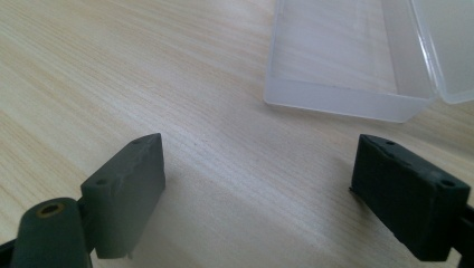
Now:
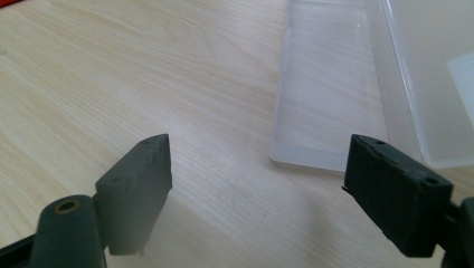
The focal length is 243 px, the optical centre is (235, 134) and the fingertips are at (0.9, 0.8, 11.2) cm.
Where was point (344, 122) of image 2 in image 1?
[346, 64]
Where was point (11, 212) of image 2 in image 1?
out of view
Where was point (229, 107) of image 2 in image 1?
[219, 50]
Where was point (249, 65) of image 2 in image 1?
[243, 8]
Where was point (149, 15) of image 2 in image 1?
out of view
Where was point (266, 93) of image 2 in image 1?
[260, 36]
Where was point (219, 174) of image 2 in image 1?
[207, 118]
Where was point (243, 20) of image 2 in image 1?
out of view
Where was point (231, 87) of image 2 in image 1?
[222, 30]
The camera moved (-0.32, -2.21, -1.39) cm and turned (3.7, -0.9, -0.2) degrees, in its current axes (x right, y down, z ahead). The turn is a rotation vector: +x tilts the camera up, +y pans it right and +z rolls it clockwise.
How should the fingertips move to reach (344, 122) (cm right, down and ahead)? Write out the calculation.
In image 1: (346, 64)
Lens distortion: small
With the camera's turn undone = (346, 64) rotated by (-3.7, 0.9, 0.2) degrees = (349, 81)
Disparity in y = 81 - 122 = -41 px
Pixels from centre = 81 - 134 = -53 px
Depth = (focal length * move down - pixels from centre * move ahead) / disparity = (243 * (-2.21) - (-53) * (-1.39)) / (-41) = (-537.03 - 73.67) / (-41) = -610.7 / (-41) = 14.9 cm
Right of the camera = (x - centre x) * depth / focal length = (344 - 235) * 14.9 / 243 = 6.7 cm
Down from the camera = (y - centre y) * depth / focal length = (122 - 134) * 14.9 / 243 = -0.7 cm
From the fingertips = (right, down, depth) - fingertips = (6.7, -0.7, 14.9) - (0.9, 0.8, 11.2) = (5.8, -1.5, 3.7) cm
Between the fingers? no
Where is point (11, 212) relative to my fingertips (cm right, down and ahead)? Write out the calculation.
In image 1: out of view, so can't triangulate
Depth by eye: about 12.3 cm
Right of the camera = (x - centre x) * depth / focal length = (11 - 235) * 12.3 / 243 = -11.3 cm
Down from the camera = (y - centre y) * depth / focal length = (212 - 134) * 12.3 / 243 = 3.9 cm
From the fingertips = (right, down, depth) - fingertips = (-11.3, 3.9, 12.3) - (0.9, 0.8, 11.2) = (-12.2, 3.1, 1.1) cm
Between the fingers? no
